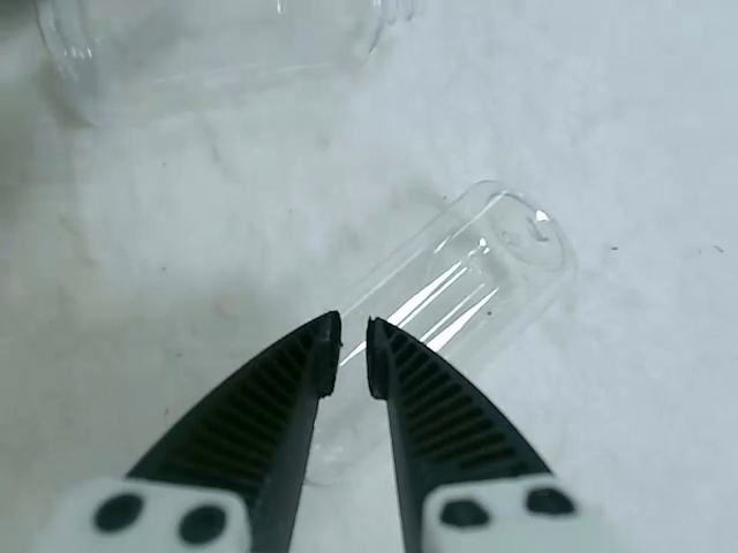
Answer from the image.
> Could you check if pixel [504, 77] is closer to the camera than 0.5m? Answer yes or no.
yes
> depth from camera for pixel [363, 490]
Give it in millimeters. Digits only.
163
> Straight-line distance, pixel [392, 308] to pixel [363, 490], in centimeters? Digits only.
5.8
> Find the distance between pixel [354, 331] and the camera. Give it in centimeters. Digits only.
17.1
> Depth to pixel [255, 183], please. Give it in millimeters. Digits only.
176
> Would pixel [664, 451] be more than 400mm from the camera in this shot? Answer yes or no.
no
